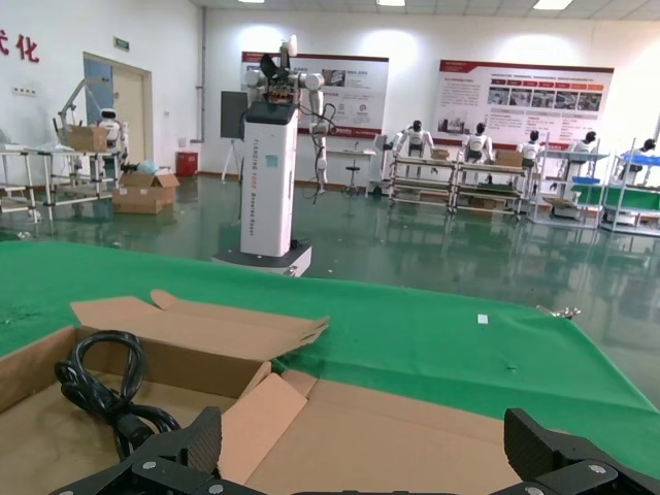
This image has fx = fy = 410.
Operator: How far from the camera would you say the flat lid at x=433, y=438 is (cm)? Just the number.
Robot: 39.5
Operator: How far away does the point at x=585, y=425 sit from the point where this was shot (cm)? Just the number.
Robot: 43.9
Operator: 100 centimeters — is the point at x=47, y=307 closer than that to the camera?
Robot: yes
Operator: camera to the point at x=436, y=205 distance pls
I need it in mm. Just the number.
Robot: 6107
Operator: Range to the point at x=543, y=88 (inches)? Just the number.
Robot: 234.2
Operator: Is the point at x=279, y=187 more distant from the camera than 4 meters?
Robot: no
